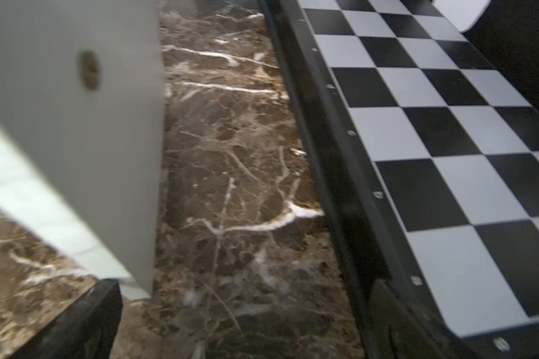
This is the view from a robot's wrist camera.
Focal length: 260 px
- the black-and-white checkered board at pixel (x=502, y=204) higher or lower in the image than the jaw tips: higher
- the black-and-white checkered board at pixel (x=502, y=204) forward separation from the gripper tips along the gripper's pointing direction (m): 0.054
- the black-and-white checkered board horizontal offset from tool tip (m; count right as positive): 0.141
